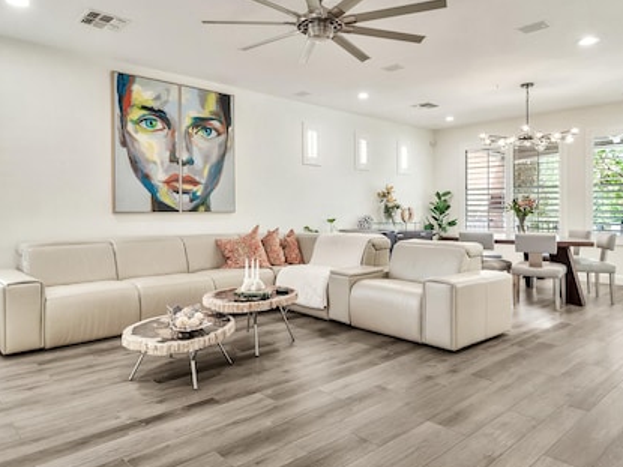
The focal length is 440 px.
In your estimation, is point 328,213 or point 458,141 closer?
point 328,213

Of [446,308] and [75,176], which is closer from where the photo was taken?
[446,308]

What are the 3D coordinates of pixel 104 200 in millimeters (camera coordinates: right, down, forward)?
(-2357, -379, 4894)

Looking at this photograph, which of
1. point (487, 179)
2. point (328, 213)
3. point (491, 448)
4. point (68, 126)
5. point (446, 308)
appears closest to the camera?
point (491, 448)

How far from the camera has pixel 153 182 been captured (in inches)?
206

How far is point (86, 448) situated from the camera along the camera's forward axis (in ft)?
7.28

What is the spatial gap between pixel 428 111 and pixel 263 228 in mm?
3662

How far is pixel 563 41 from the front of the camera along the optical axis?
4515mm

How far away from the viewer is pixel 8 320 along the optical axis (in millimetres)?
3448

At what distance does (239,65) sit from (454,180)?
19.2 ft

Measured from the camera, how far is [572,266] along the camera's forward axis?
19.3 feet

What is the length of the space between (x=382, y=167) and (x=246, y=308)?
5.61 metres

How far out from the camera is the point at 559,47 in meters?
4.69

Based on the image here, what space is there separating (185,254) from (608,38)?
4998 millimetres

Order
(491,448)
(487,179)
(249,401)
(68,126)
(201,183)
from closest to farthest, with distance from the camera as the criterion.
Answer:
(491,448) → (249,401) → (68,126) → (201,183) → (487,179)

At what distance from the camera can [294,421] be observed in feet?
8.40

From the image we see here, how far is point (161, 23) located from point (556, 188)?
23.4ft

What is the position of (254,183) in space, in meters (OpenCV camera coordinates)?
(-0.84, -0.73, 6.36)

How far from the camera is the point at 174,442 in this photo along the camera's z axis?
90.4 inches

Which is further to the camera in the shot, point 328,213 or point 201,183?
point 328,213

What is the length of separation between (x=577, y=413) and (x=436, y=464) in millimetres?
1138

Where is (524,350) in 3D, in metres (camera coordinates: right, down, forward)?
(1.80, 0.98, 3.96)

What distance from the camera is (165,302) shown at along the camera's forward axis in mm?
4416
